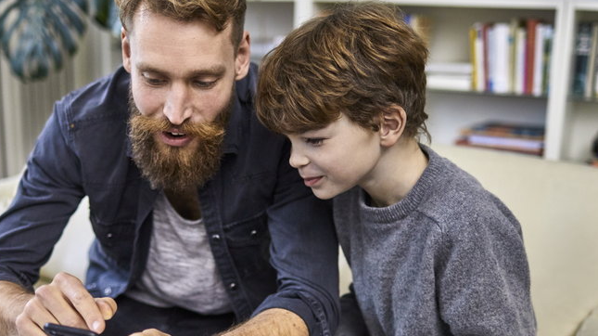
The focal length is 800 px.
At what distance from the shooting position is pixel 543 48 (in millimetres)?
2744

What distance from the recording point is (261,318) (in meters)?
1.26

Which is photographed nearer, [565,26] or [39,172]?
[39,172]

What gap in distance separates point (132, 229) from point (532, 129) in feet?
6.05

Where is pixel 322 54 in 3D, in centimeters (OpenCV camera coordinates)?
(3, -17, 120)

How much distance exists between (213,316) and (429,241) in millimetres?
533

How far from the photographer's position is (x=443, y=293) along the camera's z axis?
120 centimetres

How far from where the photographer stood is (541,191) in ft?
5.55

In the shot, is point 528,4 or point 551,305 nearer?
point 551,305

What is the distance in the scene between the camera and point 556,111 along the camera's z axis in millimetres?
2716

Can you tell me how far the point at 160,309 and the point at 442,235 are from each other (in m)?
0.63

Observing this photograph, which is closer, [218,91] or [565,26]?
[218,91]

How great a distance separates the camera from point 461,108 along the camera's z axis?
10.3ft

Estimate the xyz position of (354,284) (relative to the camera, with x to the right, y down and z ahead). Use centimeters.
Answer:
(10, 21, 145)

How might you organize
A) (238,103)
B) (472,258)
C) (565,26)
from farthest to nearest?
(565,26), (238,103), (472,258)

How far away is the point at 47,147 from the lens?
1472mm

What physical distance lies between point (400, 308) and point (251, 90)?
1.63 ft

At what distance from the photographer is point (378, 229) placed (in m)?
1.30

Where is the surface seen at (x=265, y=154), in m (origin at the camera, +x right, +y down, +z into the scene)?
(-0.06, -0.02, 1.43)

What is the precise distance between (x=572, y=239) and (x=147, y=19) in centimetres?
95

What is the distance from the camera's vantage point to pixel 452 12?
10.0 ft

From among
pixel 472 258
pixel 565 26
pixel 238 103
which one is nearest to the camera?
pixel 472 258

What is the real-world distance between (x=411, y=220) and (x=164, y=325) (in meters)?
0.55
